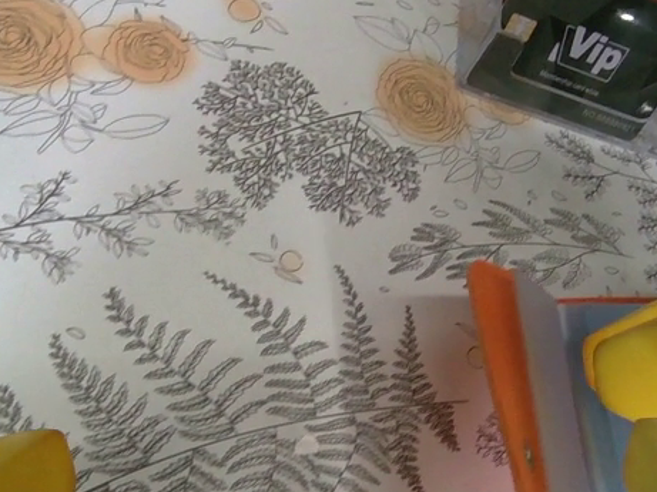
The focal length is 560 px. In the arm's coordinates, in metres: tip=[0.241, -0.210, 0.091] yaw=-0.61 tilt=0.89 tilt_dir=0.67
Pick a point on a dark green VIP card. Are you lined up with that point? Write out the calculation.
Dark green VIP card: pixel (586, 52)
Spot straight below the gripper: (258, 462)
Gap right in the image ≈ 0.121 m
Gap up in the image ≈ 0.154 m
Image right, in the arm's axes = (cos(yaw), sin(yaw)) = (cos(-0.61), sin(-0.61)) = (0.820, -0.573)
Image up, in the arm's axes = (-sin(yaw), cos(yaw)) = (0.573, 0.820)
Move = gap right × image right + gap up × image up = 0.121 × (0.820, -0.573) + 0.154 × (0.573, 0.820) = (0.187, 0.057) m
Goal = tip + move = (0.241, -0.210) + (0.187, 0.057) = (0.428, -0.153) m
Length of the move = √(0.187² + 0.057²) = 0.195 m
Lined up (within 0.02 m)? 0.195 ≥ 0.02, so no
